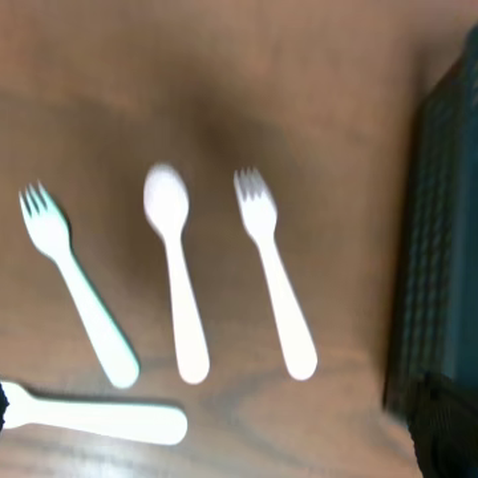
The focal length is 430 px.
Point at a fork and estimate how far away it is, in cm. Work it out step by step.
Location: (47, 226)
Opposite edges: (27, 187), (128, 386)
Apparent span = sqrt((128 - 27)^2 + (386 - 187)^2) = 223 px
Physical span ≈ 16.3 cm
Distance from the camera = focal length * physical span / apparent span = 430 * 16.3 / 223 = 31.4 cm
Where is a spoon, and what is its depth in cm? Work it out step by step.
Location: (165, 193)
Opposite edges: (161, 163), (189, 383)
Apparent span = sqrt((189 - 161)^2 + (383 - 163)^2) = 222 px
Physical span ≈ 16.5 cm
Distance from the camera = focal length * physical span / apparent span = 430 * 16.5 / 222 = 32.0 cm
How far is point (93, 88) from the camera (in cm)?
34.4
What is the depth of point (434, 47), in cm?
38.3
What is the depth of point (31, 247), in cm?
31.4
